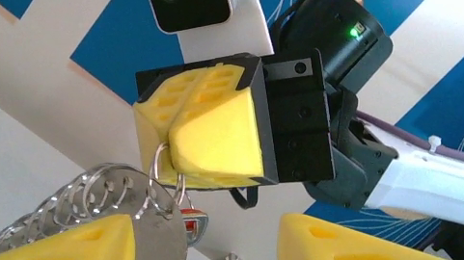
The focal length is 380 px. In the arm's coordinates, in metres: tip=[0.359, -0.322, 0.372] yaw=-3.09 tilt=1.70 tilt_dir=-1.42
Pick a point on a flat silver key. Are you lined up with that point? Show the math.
Flat silver key: pixel (143, 247)
Going straight down, the gripper lands: below the image
Error right in the image ~ -0.004 m
Error up in the image ~ 0.020 m
Image right, in the arm's axes = (cos(yaw), sin(yaw)) = (cos(-3.09), sin(-3.09)) = (-0.999, -0.052)
Image up, in the arm's axes = (-sin(yaw), cos(yaw)) = (0.052, -0.999)
Move = error right * image right + error up * image up = -0.004 * (-0.999, -0.052) + 0.020 * (0.052, -0.999) = (0.005, -0.020) m
Target = tip + move = (0.359, -0.322) + (0.005, -0.020) = (0.364, -0.342) m
Distance to move = sqrt(0.005**2 + (-0.020)**2) = 0.021 m
Lined up (within 0.02 m)? 0.021 >= 0.02, so no
